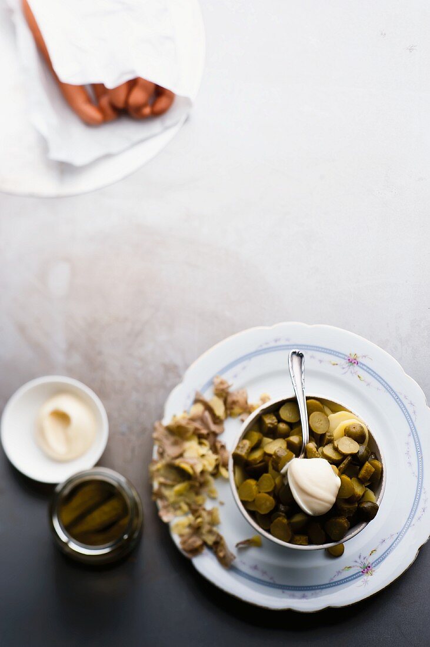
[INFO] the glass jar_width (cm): 8.5
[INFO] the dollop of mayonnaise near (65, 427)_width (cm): 5.6
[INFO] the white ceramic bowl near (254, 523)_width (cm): 13.8
